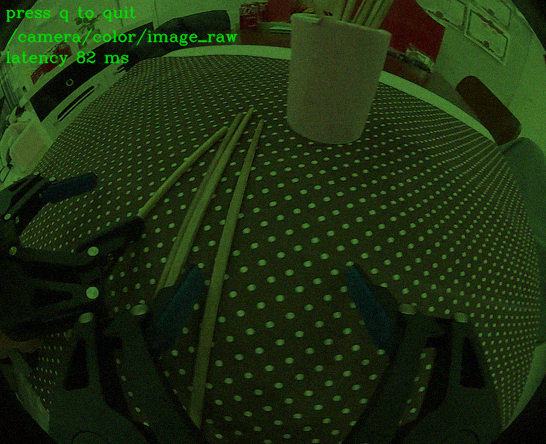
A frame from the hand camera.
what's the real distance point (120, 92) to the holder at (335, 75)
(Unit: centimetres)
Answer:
38.7 centimeters
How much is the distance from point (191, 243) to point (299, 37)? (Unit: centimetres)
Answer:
16.4 centimeters
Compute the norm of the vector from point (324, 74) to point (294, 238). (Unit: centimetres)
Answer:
11.9 centimeters
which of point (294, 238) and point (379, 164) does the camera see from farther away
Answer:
point (379, 164)
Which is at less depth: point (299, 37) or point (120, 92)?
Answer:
point (299, 37)
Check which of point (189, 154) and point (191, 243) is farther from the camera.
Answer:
point (189, 154)
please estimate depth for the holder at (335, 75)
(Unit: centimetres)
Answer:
12.5 centimeters
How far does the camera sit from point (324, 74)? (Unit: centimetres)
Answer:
12.7 centimeters
